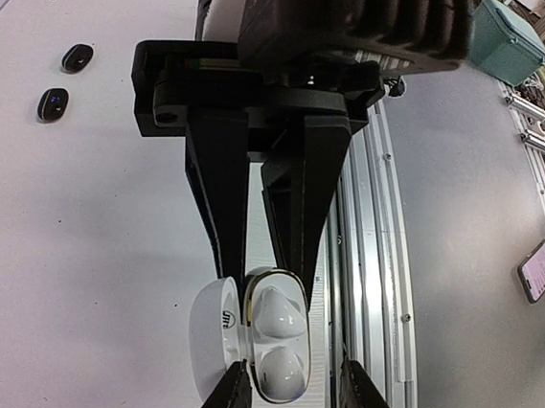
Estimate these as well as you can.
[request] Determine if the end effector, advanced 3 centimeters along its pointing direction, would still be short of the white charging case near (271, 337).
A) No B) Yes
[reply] A) No
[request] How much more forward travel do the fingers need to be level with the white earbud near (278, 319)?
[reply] 1.5 centimeters
